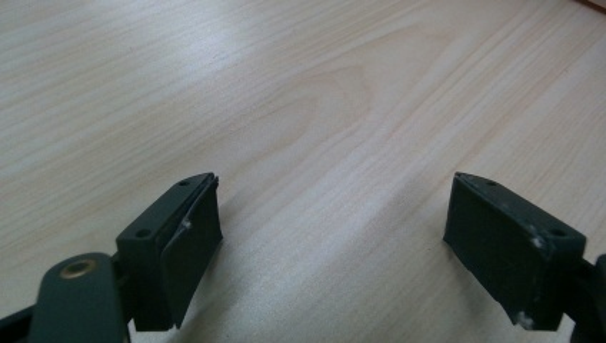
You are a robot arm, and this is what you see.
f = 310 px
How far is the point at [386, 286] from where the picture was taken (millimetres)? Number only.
98
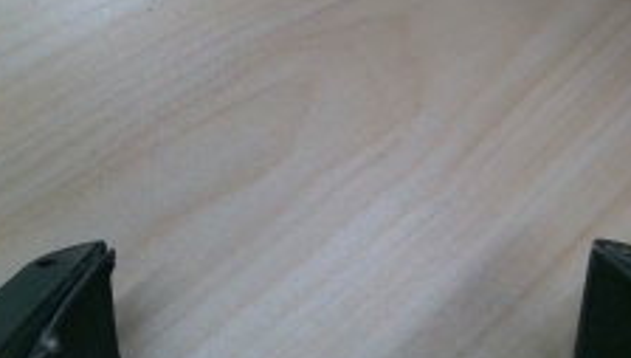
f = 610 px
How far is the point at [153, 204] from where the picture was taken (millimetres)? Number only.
116
